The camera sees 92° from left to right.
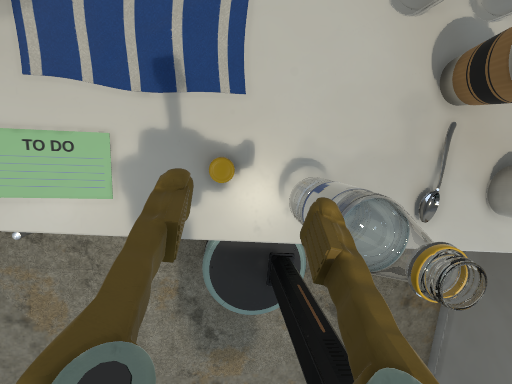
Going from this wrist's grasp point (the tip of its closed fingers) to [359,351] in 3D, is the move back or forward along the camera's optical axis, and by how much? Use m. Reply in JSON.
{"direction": "back", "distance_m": 0.059}

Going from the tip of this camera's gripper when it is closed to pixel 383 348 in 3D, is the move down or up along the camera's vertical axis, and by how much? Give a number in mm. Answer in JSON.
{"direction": "down", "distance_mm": 35}

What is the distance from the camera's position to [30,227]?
0.290 metres

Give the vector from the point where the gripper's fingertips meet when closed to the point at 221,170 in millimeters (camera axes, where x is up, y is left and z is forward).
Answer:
(34, 38, 159)

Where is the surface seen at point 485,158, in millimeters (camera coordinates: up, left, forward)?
(47, -321, 350)

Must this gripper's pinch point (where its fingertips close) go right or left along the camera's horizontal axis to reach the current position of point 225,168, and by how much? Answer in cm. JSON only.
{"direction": "left", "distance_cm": 3.3}

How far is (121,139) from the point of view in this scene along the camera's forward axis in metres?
0.287

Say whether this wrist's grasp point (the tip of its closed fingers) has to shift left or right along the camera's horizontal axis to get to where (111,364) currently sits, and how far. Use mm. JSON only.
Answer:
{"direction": "left", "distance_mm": 25}

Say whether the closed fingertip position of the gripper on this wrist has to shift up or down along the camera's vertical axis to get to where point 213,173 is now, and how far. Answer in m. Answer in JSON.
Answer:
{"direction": "up", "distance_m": 0.031}

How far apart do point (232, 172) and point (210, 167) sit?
2.6 cm

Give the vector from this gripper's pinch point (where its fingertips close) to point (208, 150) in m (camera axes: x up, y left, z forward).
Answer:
(0.059, 0.054, 0.166)

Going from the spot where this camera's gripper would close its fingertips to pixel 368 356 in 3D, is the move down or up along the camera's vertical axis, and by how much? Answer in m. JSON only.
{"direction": "down", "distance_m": 0.038}

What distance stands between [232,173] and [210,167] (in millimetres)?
27

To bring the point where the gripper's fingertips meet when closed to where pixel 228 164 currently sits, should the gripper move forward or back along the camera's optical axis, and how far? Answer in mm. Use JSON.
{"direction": "forward", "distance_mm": 159}

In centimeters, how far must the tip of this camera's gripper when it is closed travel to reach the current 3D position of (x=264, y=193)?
18.4

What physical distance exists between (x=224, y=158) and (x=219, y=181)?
2.8cm

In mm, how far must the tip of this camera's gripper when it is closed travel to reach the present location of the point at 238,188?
179

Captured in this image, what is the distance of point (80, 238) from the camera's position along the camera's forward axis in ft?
3.577

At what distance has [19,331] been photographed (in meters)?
1.122

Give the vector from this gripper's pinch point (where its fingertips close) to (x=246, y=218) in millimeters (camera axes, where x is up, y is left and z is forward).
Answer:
(-25, 9, 185)
